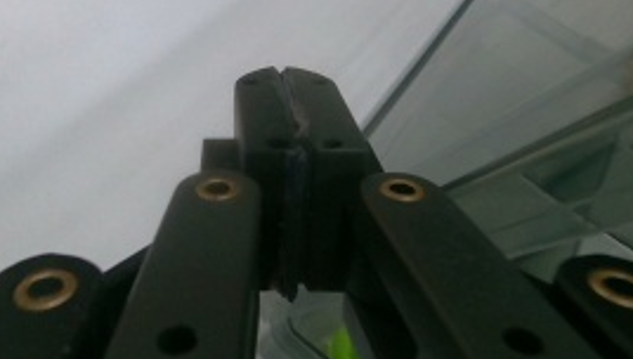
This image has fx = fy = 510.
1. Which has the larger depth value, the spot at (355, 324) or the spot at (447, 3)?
The spot at (447, 3)
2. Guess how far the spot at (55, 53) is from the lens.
0.199 m
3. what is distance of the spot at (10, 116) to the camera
0.179 m
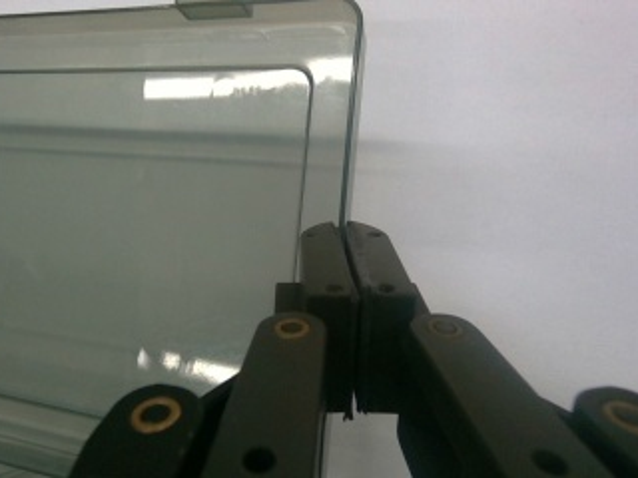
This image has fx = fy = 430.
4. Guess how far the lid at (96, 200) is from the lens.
0.172 m
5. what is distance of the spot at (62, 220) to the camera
0.175 m
